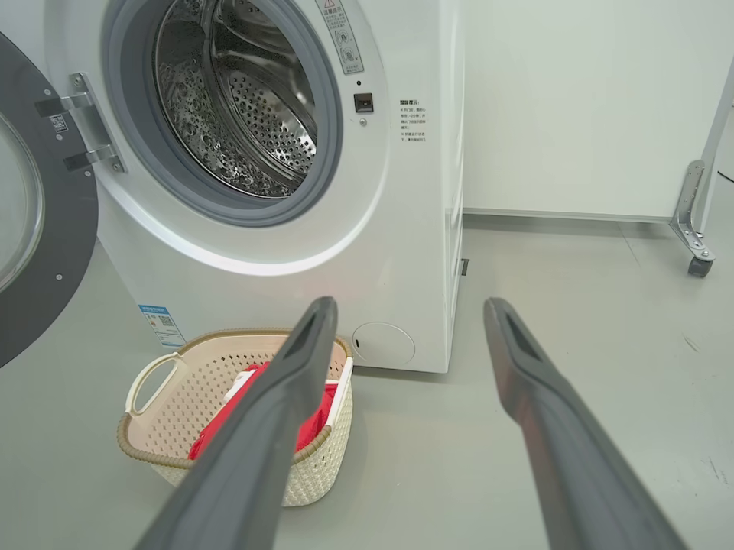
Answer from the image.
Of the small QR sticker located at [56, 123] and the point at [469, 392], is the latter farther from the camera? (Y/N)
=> Y.
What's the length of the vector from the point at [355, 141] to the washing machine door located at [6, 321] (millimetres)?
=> Approx. 453 mm.
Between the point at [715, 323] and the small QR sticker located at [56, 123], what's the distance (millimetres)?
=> Approx. 1116 mm.
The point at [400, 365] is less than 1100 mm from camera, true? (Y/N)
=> Y.
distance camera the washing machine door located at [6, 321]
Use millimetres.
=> Approx. 447 mm.
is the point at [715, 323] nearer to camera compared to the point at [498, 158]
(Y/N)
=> Y.
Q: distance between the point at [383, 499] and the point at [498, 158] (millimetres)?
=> Approx. 813 mm.
